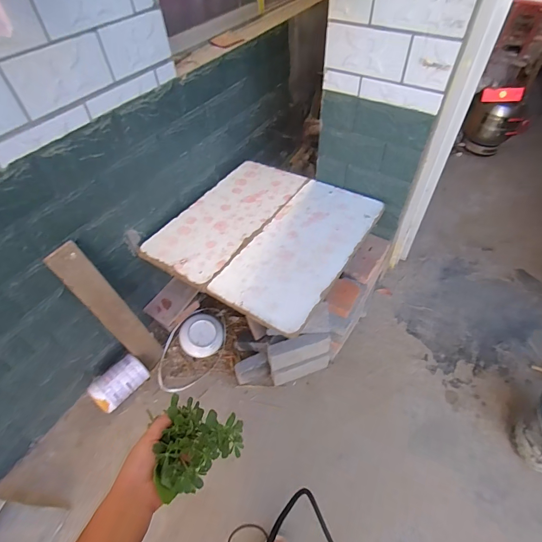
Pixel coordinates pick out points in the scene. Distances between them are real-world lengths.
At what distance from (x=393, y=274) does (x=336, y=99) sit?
0.908 meters

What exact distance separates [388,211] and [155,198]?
89.9cm

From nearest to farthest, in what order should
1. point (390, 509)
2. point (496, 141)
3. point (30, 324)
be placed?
1. point (30, 324)
2. point (390, 509)
3. point (496, 141)

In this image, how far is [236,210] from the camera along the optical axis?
134.2 cm

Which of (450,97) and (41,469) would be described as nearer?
(450,97)

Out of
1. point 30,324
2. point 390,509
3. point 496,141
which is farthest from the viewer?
point 496,141

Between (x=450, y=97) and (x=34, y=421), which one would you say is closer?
(x=450, y=97)

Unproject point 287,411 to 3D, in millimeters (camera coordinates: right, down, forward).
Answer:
(66, 539, 1323)

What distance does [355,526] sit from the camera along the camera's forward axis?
44.52 inches

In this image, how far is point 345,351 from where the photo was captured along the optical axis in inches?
56.13

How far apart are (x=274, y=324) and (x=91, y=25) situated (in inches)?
36.05

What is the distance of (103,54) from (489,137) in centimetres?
234.7

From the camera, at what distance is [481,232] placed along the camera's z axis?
182.5 centimetres

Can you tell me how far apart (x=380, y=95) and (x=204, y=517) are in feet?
4.897

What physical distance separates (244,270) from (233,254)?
9.0 centimetres

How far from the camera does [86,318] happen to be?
46.69 inches

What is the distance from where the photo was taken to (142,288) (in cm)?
138.9

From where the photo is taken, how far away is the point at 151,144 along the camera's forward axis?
1.136 meters

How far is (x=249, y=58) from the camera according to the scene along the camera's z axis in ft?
4.521

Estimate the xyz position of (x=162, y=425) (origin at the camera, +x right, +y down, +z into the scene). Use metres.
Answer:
(-0.143, 0.204, 0.459)

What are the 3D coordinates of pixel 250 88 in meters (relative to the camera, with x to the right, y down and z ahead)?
(-0.088, -0.803, 1.473)

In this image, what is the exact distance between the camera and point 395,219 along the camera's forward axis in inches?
52.69
